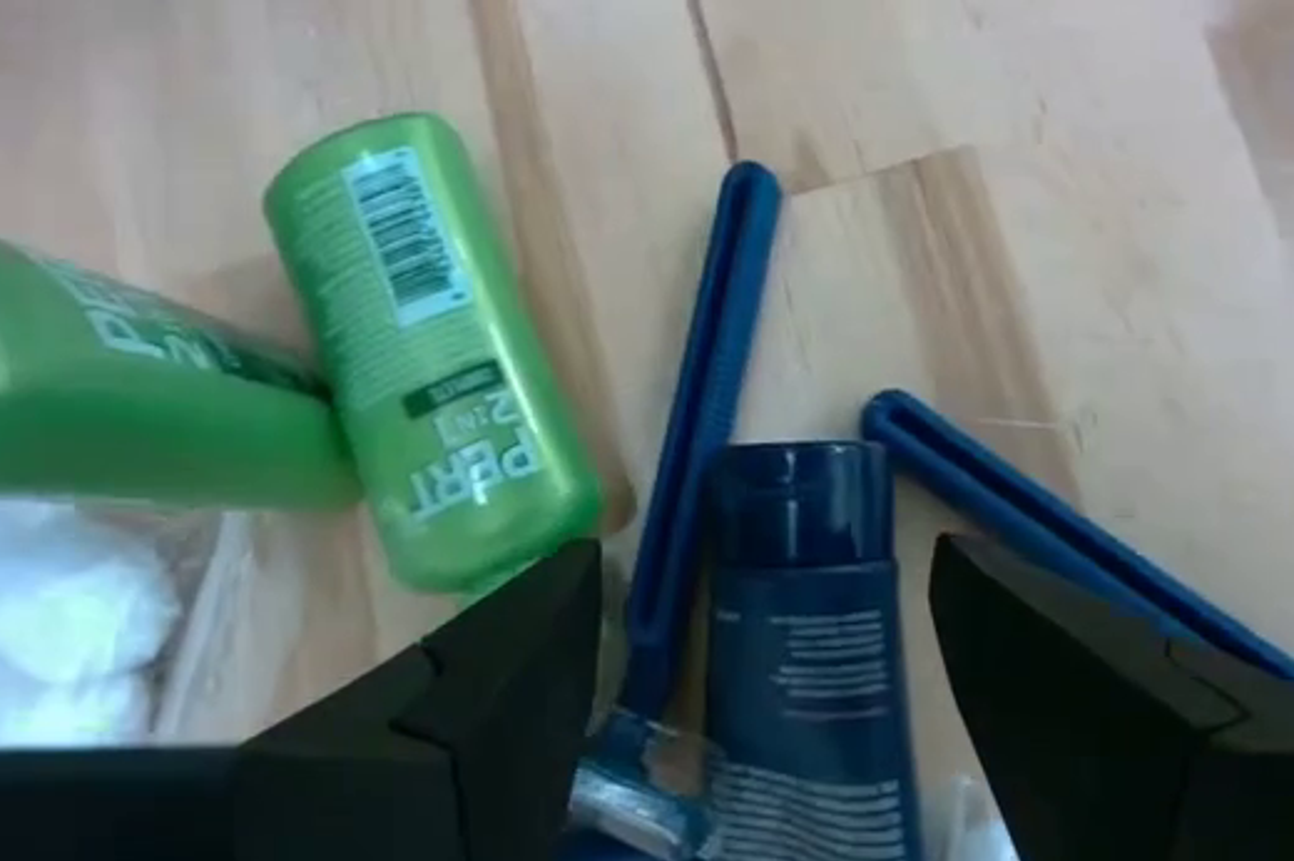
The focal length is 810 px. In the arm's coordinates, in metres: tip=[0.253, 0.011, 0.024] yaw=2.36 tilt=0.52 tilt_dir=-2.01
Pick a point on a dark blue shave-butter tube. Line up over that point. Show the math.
Dark blue shave-butter tube: pixel (807, 712)
Going straight down, the gripper lands at: (792, 575)
Offset right in the image: about 0.002 m
Offset up in the image: about -0.019 m
Image right, in the arm's axes = (cos(yaw), sin(yaw)) = (cos(2.36), sin(2.36)) = (-0.710, 0.704)
Image up, in the arm's axes = (-sin(yaw), cos(yaw)) = (-0.704, -0.710)
Move = offset right * image right + offset up * image up = 0.002 * (-0.710, 0.704) + (-0.019) * (-0.704, -0.710) = (0.012, 0.015) m
Goal = tip + move = (0.253, 0.011) + (0.012, 0.015) = (0.265, 0.026) m
Distance to move = sqrt(0.012^2 + 0.015^2) = 0.019 m
Lined up to begin with (within 0.02 m)? 0.019 < 0.02, so yes
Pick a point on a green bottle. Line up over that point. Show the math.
Green bottle: pixel (476, 471)
Going straight down, the gripper lands at: (792, 575)
Offset right in the image: about -0.048 m
Offset up in the image: about 0.016 m
Image right, in the arm's axes = (cos(yaw), sin(yaw)) = (cos(2.36), sin(2.36)) = (-0.710, 0.704)
Image up, in the arm's axes = (-sin(yaw), cos(yaw)) = (-0.704, -0.710)
Move = offset right * image right + offset up * image up = -0.048 * (-0.710, 0.704) + 0.016 * (-0.704, -0.710) = (0.023, -0.045) m
Goal = tip + move = (0.253, 0.011) + (0.023, -0.045) = (0.276, -0.034) m
Distance to move = sqrt(0.023^2 + (-0.045)^2) = 0.051 m
Lined up to begin with (within 0.02 m)? 0.051 >= 0.02, so no
